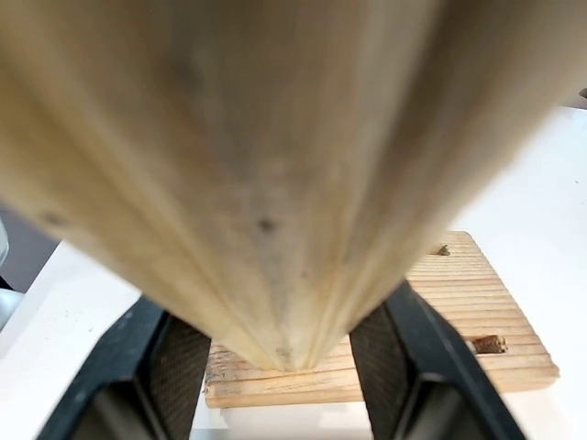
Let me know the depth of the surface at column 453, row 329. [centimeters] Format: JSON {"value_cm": 5.8}
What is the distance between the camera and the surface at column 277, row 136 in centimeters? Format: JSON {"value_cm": 3.8}
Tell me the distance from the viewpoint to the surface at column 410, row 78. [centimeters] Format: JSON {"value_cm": 3.7}
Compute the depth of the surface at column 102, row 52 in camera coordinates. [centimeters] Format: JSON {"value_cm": 3.9}
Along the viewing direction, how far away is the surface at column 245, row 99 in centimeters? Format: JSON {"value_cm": 3.7}
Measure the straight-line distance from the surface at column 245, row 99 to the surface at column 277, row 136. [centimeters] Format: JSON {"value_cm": 0.6}
